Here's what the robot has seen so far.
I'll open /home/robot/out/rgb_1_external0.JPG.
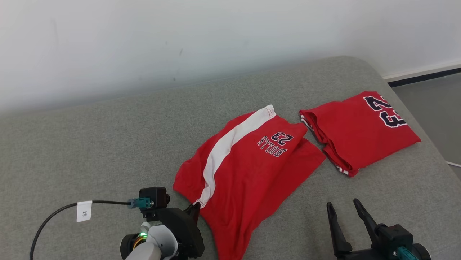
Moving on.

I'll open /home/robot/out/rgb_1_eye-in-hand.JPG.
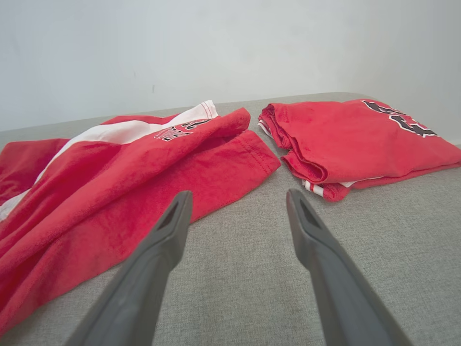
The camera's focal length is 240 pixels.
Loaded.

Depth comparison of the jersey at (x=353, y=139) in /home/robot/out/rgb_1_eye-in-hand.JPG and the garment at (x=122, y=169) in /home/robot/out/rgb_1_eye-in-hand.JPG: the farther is the jersey.
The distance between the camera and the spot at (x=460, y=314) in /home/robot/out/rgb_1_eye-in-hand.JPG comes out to 139 millimetres.
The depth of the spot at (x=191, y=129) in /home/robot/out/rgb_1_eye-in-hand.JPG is 250 millimetres.
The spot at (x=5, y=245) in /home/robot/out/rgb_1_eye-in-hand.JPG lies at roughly 181 millimetres from the camera.
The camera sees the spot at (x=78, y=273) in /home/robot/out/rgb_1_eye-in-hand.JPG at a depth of 187 millimetres.
